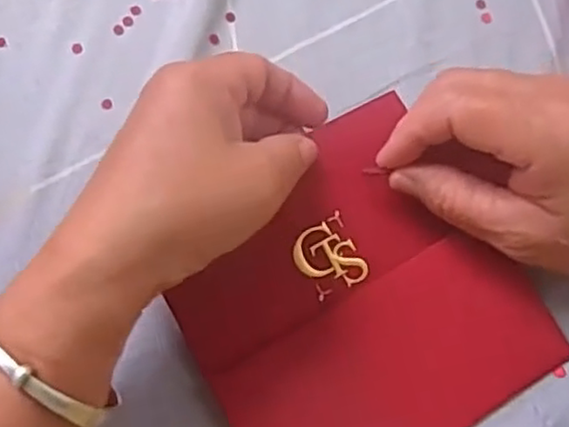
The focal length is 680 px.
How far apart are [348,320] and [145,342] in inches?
3.41

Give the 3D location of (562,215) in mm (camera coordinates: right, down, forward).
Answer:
(102, 0, 255)

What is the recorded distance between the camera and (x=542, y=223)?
0.26 metres

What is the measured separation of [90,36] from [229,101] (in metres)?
0.13

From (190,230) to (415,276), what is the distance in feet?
0.38

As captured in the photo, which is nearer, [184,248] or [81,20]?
[184,248]

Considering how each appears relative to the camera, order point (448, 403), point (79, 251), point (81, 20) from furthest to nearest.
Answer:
point (81, 20) → point (448, 403) → point (79, 251)

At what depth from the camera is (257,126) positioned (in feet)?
0.97

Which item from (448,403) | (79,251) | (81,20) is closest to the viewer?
(79,251)

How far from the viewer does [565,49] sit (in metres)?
0.34

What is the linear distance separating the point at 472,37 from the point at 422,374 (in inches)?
6.57

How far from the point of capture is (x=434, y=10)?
34.7 centimetres

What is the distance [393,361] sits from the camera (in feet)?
0.96

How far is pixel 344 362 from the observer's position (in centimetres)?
29.0

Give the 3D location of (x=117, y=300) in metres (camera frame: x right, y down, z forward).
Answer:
(-0.054, 0.028, 0.222)

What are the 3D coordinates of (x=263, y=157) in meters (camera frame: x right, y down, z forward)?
(-0.008, -0.020, 0.241)

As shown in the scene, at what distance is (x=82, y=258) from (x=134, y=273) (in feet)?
0.06

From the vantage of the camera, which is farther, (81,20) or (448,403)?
(81,20)

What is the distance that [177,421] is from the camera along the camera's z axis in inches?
11.18

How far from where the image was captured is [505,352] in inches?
11.66

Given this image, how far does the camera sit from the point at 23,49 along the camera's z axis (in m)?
0.34

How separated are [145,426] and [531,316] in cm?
16.8

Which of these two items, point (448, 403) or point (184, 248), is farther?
point (448, 403)
